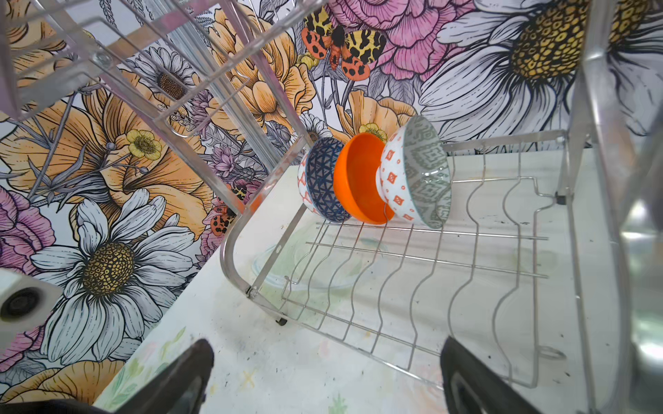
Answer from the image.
From the camera, how far is pixel column 422, row 184? Answer in a sentence.
Answer:
Relative to the camera, pixel column 422, row 184 sits at a depth of 0.308 meters.
For my depth test, please say which of pixel column 188, row 150 and pixel column 368, row 62 is the farther object. Answer in a sentence.
Answer:
Between pixel column 188, row 150 and pixel column 368, row 62, the object deeper in the scene is pixel column 368, row 62.
Determine whether pixel column 500, row 39 is located at a distance greater than 0.17 meters from the camera. Answer yes or no.
Answer:
Yes.
If I'm looking through this camera, how far away is pixel column 537, row 162? Answer in a sentence.
Answer:
The distance between the lens and pixel column 537, row 162 is 0.317 meters.
Where along the depth axis is pixel column 401, row 137, counting from the camera? Answer in a sentence.
Answer:
Looking through the camera, pixel column 401, row 137 is about 0.228 meters away.
How far is pixel column 368, row 62 to pixel column 401, row 137? Answer in a sentence.
Answer:
In the real scene, pixel column 368, row 62 and pixel column 401, row 137 are separated by 0.228 meters, point to point.
distance camera pixel column 478, row 254
Answer in a sentence.
Answer:
In this image, the depth of pixel column 478, row 254 is roughly 0.277 meters.
